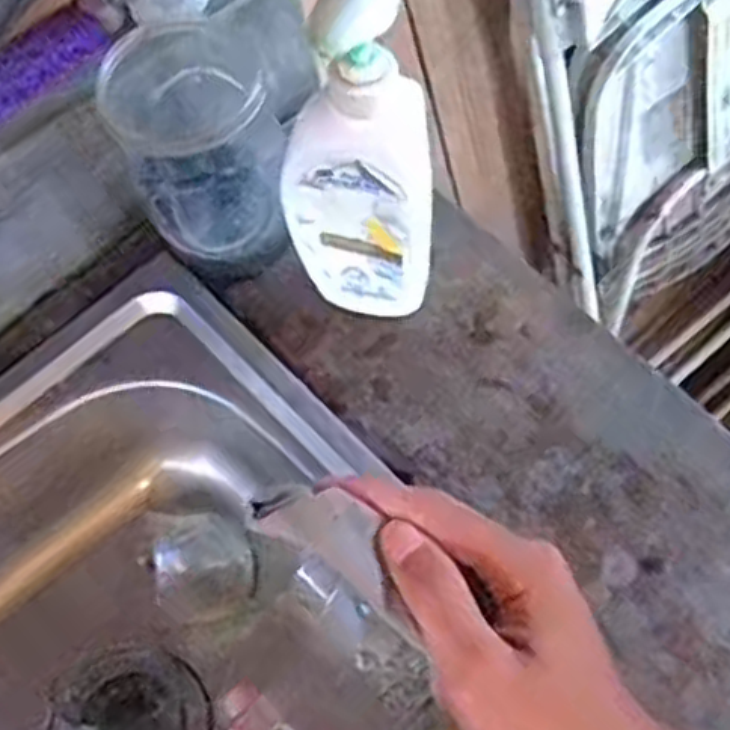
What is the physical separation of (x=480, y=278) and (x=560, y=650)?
0.346m

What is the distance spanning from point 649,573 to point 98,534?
1.220 feet

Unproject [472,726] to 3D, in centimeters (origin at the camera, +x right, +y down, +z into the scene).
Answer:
(3.7, 12.3, 33.1)

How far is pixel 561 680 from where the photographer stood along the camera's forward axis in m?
0.335

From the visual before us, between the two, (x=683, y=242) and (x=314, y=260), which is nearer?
(x=314, y=260)

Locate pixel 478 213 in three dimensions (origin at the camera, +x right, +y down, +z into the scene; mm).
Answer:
(119, -158, 1003)

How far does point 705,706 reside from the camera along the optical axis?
0.518 meters

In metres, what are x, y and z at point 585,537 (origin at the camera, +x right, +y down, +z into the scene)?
(0.128, 0.100, 0.563)

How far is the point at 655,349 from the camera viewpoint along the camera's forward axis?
161.1 centimetres

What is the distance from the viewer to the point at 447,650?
339 mm

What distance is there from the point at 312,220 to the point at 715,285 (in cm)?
110.5

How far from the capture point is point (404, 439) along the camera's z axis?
1.987ft

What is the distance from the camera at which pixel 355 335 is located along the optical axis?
64.4 centimetres

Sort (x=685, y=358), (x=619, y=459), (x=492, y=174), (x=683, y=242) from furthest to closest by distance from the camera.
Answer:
(x=685, y=358) → (x=683, y=242) → (x=492, y=174) → (x=619, y=459)

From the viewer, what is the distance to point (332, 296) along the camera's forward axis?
646 millimetres

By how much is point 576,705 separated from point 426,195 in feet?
1.033

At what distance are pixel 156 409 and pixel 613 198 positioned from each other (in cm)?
57.4

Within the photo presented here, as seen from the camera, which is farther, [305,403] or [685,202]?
[685,202]

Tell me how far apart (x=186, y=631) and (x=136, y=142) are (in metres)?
0.327

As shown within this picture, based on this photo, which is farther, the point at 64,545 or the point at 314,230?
the point at 64,545

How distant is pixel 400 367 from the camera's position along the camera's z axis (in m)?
0.630

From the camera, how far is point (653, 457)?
0.585 metres

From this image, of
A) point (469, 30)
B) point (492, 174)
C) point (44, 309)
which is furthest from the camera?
point (492, 174)
